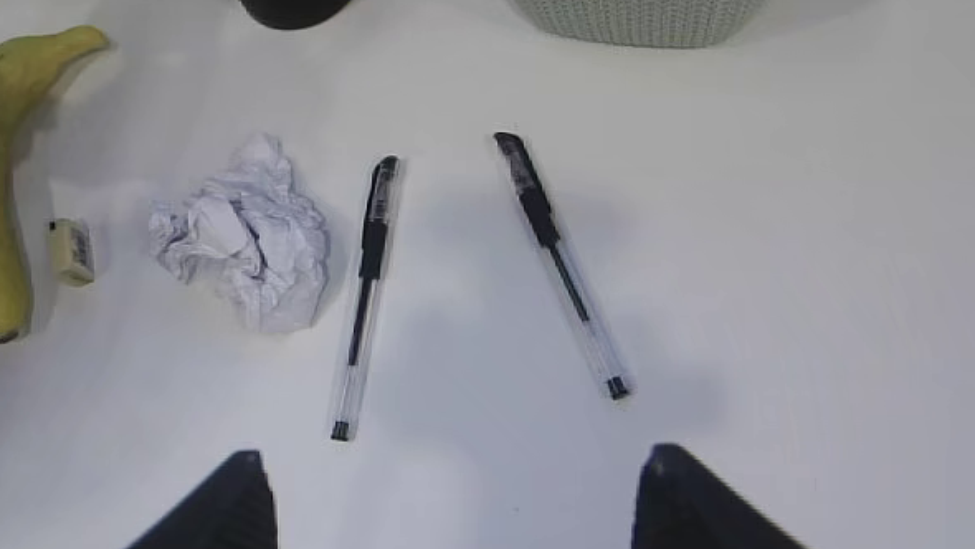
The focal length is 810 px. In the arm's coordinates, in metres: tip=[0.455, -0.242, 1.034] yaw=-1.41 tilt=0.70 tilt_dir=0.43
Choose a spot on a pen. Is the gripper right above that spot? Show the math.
Pen: at (602, 356)
Where the gripper would land: (563, 489)
Offset right in the picture ~ 0.020 m
Offset up in the picture ~ 0.060 m
Picture right, in the arm's axes = (cos(yaw), sin(yaw)) = (cos(-1.41), sin(-1.41)) = (0.160, -0.987)
Picture up, in the arm's axes = (-sin(yaw), cos(yaw)) = (0.987, 0.160)
Move = offset right * picture right + offset up * picture up = 0.020 * (0.160, -0.987) + 0.060 * (0.987, 0.160) = (0.062, -0.010) m
Target = tip + move = (0.455, -0.242) + (0.062, -0.010) = (0.517, -0.252) m
Length of the move = sqrt(0.062**2 + (-0.010)**2) = 0.063 m
Lined up (within 0.02 m)? 0.063 >= 0.02, so no
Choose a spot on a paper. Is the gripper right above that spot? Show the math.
Paper: at (245, 233)
Where the gripper would land: (563, 489)
Offset right in the picture ~ -0.146 m
Offset up in the picture ~ 0.122 m
Picture right, in the arm's axes = (cos(yaw), sin(yaw)) = (cos(-1.41), sin(-1.41)) = (0.160, -0.987)
Picture up, in the arm's axes = (-sin(yaw), cos(yaw)) = (0.987, 0.160)
Move = offset right * picture right + offset up * picture up = -0.146 * (0.160, -0.987) + 0.122 * (0.987, 0.160) = (0.097, 0.164) m
Target = tip + move = (0.455, -0.242) + (0.097, 0.164) = (0.552, -0.078) m
Length of the move = sqrt(0.097**2 + 0.164**2) = 0.191 m
Lined up (within 0.02 m)? 0.191 >= 0.02, so no
